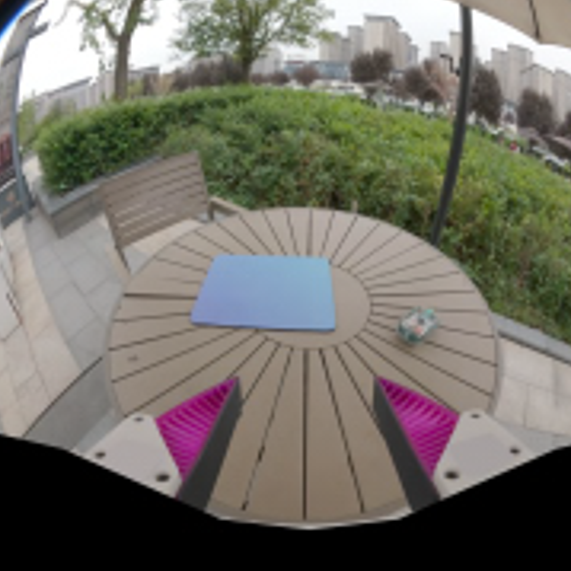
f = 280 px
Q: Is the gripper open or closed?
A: The gripper is open.
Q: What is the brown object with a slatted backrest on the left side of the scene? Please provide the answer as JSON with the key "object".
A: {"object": "chair"}
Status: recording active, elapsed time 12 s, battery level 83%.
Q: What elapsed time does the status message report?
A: 12 s
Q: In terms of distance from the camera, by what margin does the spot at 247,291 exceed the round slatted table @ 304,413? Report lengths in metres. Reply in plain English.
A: The camera's distance to the spot at 247,291 is greater than its distance to the round slatted table @ 304,413 by 0.178 m.
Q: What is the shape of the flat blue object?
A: The flat blue object is rectangular with rounded corners.
